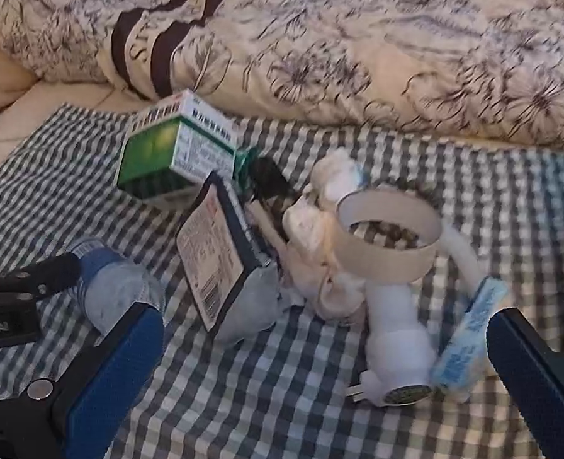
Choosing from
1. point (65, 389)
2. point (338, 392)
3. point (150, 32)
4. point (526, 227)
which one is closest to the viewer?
point (65, 389)

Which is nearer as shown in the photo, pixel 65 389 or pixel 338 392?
pixel 65 389

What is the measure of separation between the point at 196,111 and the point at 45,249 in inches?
9.34

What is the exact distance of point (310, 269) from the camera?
11.41 inches

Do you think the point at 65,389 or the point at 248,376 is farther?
the point at 248,376

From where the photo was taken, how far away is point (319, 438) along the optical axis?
0.740 ft

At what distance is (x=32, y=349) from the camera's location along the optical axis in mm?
299

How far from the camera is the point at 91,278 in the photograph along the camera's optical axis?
273mm

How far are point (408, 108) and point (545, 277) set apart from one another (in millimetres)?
226

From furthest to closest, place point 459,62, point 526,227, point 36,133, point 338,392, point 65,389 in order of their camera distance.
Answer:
point 36,133, point 459,62, point 526,227, point 338,392, point 65,389

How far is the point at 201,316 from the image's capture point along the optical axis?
11.47 inches

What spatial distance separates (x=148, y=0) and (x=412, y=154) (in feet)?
1.93

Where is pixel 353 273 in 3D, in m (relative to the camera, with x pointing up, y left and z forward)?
(-0.032, -0.051, 0.276)

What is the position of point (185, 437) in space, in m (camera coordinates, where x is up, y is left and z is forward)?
(-0.142, 0.069, 0.235)

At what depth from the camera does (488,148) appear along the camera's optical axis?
0.37 meters

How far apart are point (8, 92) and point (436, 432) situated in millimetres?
991

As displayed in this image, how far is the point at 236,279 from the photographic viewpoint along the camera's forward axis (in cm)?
25.2

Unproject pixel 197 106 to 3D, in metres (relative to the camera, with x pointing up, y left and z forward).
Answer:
(0.109, 0.077, 0.333)

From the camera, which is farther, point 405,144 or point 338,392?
point 405,144

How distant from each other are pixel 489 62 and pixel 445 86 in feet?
0.19

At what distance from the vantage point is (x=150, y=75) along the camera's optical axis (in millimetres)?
486

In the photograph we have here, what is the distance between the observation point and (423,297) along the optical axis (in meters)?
0.28

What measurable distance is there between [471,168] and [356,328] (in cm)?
20.8
